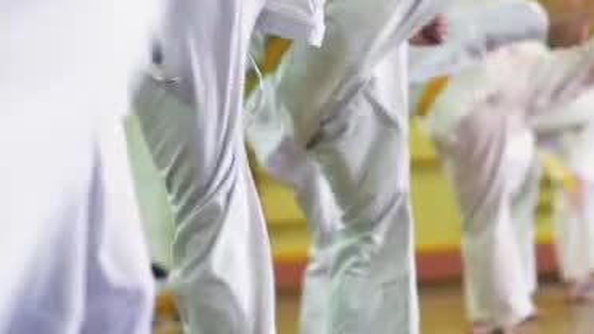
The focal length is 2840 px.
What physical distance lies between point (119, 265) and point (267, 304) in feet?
4.42

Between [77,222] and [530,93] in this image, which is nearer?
[77,222]

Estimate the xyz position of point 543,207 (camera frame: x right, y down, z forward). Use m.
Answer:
(1.21, 0.20, 14.00)

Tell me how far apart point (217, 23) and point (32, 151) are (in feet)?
7.36

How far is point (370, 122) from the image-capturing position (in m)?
5.35

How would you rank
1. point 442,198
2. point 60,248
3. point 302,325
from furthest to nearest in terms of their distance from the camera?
point 442,198 → point 302,325 → point 60,248

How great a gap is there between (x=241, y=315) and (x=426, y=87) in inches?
176

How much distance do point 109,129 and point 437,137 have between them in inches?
209

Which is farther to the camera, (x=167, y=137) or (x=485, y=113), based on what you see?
(x=485, y=113)

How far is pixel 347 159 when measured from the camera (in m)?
5.27

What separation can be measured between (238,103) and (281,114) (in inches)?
66.2

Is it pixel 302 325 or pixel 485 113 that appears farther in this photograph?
pixel 485 113

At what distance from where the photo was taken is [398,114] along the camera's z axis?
17.9 ft

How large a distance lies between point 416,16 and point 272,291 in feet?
5.37

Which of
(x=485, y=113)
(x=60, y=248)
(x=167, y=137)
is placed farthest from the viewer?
(x=485, y=113)

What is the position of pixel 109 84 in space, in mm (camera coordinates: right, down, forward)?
(-107, -47, 1626)

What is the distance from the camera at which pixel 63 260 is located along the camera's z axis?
2.32 metres

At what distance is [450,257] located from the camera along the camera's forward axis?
14055 mm

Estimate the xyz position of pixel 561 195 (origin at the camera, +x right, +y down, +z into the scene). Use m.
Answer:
(1.10, 0.12, 11.85)

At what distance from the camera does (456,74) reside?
791 cm

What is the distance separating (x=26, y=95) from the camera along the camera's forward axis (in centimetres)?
150

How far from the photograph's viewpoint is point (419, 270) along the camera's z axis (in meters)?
14.0

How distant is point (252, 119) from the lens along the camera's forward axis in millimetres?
5799
